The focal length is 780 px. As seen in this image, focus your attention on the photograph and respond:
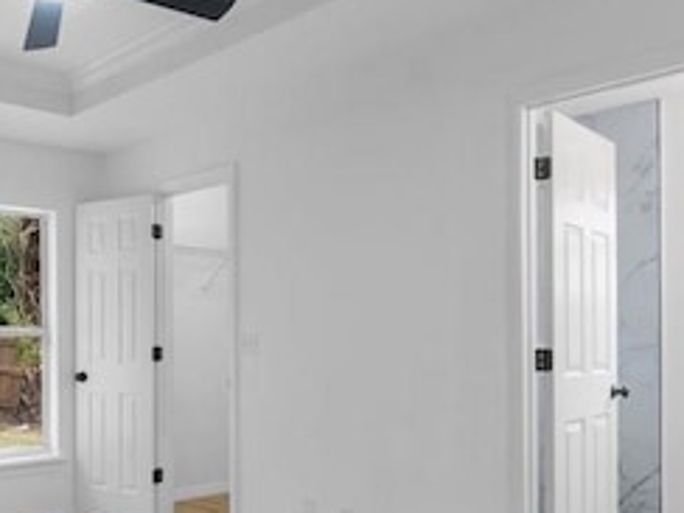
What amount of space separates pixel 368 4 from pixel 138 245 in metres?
2.30

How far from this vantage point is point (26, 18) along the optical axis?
353 cm

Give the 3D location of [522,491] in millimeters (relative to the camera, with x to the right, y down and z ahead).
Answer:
(694, 961, 3327)

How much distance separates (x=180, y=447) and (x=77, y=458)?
3.77 ft

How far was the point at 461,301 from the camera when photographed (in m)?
3.55

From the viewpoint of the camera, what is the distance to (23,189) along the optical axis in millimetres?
4832

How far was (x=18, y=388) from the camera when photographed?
4862 millimetres

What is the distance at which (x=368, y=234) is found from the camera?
12.7ft

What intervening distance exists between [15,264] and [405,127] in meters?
2.75

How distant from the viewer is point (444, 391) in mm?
3557

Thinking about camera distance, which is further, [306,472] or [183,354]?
[183,354]

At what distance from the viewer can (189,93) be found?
413 cm

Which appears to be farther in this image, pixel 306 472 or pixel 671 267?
pixel 671 267

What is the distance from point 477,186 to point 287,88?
1.17m

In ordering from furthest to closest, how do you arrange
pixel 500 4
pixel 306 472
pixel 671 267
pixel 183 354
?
1. pixel 183 354
2. pixel 671 267
3. pixel 306 472
4. pixel 500 4

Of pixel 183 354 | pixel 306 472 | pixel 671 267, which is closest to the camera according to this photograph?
pixel 306 472

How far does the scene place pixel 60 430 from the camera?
4916mm

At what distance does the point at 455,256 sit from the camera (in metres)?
3.59

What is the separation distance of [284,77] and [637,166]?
7.35 ft

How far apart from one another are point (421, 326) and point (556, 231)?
66 cm

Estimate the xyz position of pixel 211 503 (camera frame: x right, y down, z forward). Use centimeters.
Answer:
(-100, 190, 580)

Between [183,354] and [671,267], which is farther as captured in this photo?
[183,354]

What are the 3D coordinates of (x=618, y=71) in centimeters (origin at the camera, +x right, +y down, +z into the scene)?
(93, -64, 322)
